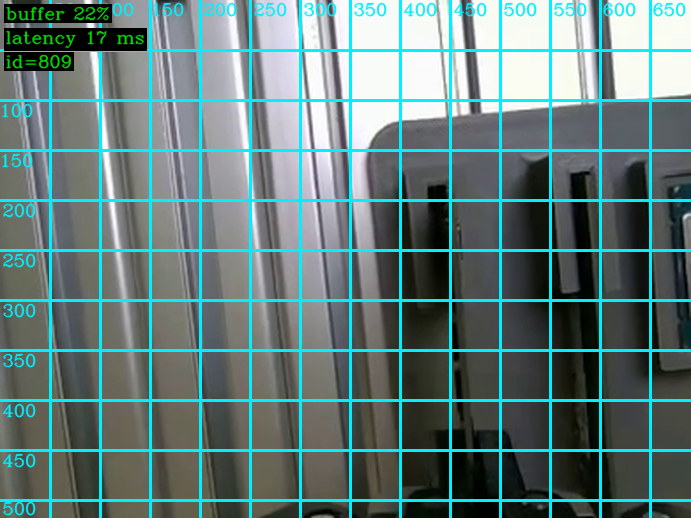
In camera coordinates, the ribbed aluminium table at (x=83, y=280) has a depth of 0.207 metres.
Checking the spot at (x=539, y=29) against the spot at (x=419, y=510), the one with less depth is the spot at (x=419, y=510).
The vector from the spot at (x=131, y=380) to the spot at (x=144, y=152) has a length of 0.066 metres.
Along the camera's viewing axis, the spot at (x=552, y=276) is 0.178 metres out.
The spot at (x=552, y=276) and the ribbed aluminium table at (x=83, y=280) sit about 0.132 metres from each other.
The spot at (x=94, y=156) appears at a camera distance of 0.206 metres.
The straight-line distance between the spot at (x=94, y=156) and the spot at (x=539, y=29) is 0.133 metres.
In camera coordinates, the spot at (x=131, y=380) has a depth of 0.207 metres.
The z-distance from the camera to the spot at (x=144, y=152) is 0.205 metres.
